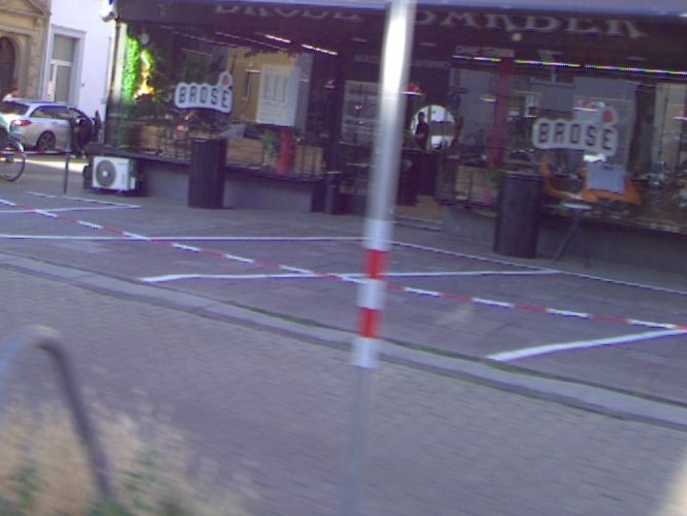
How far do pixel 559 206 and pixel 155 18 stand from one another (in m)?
6.66

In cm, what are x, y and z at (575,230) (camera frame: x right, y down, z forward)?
(298, -37, 1362)

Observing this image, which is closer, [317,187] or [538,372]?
[538,372]

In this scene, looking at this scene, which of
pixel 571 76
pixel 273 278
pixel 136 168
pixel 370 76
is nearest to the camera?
pixel 273 278

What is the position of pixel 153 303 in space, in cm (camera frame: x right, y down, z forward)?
(-142, 33, 755)

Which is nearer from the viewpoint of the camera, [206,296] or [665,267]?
[206,296]

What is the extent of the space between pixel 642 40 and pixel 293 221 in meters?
4.92

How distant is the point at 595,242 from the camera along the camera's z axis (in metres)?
13.5

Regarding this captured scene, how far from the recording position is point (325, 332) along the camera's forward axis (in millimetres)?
7408

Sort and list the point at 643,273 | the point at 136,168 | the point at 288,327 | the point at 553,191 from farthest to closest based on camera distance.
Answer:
the point at 136,168 → the point at 553,191 → the point at 643,273 → the point at 288,327

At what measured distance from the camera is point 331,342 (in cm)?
712

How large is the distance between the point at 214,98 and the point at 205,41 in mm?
3432

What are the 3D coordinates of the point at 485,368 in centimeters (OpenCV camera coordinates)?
(92, 69, 698)

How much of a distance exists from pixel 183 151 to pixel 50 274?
832 centimetres

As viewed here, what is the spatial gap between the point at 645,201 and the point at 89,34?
24574mm

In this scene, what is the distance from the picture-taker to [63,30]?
3237 cm

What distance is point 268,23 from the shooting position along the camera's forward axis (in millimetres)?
14747

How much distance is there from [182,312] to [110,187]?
9.26m

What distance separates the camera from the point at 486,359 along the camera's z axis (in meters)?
7.14

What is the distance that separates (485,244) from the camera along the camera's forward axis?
13966 mm

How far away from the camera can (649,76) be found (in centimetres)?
1854

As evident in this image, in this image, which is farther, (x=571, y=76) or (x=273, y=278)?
(x=571, y=76)

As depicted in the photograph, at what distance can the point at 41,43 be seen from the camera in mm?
31552
